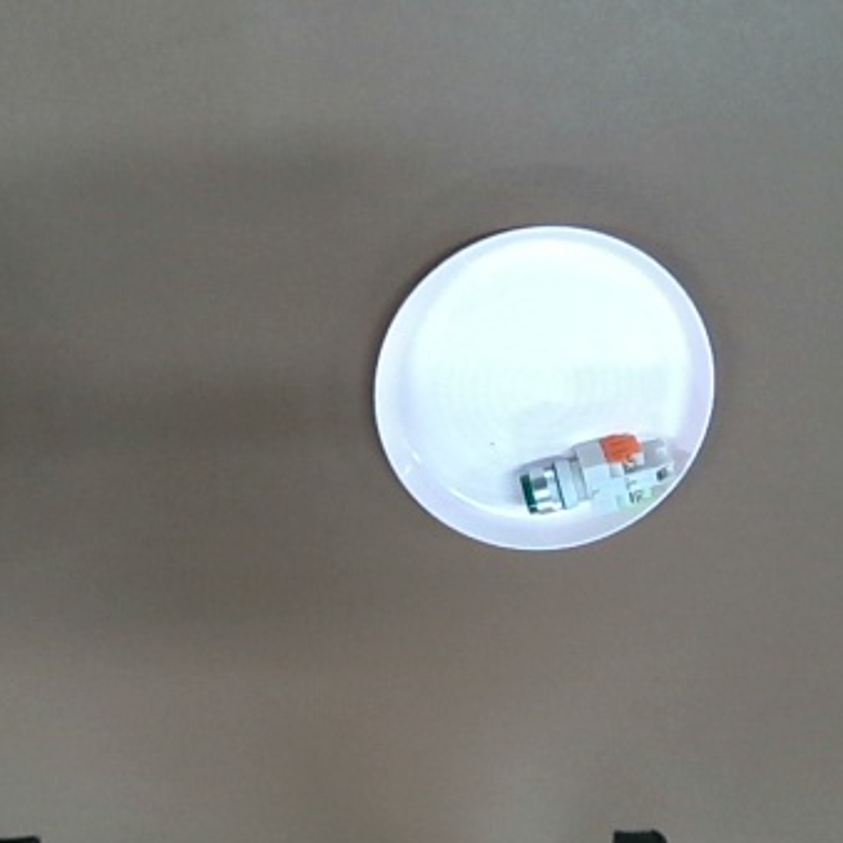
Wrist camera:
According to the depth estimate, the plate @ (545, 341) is 529 mm from the camera.
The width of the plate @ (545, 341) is 185 mm.
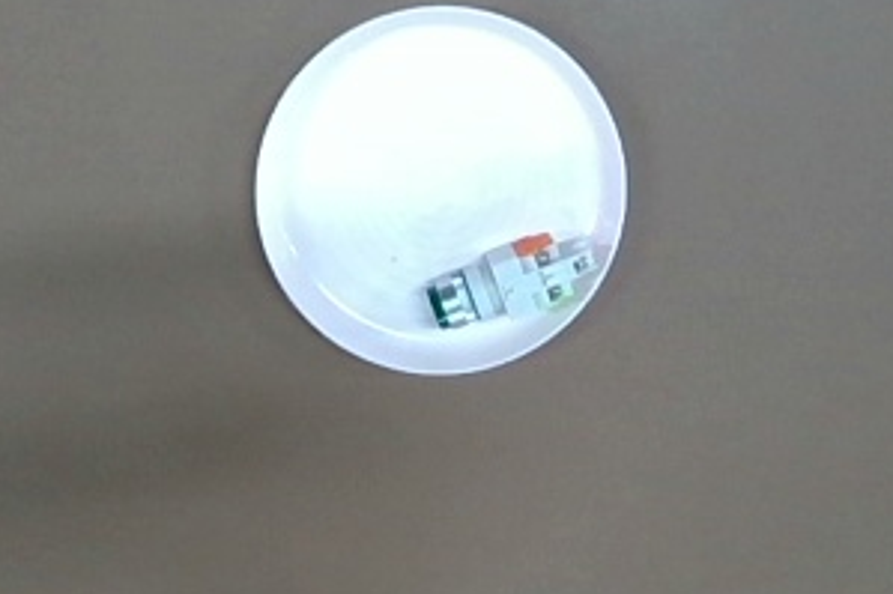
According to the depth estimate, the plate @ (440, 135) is 584 mm from the camera.
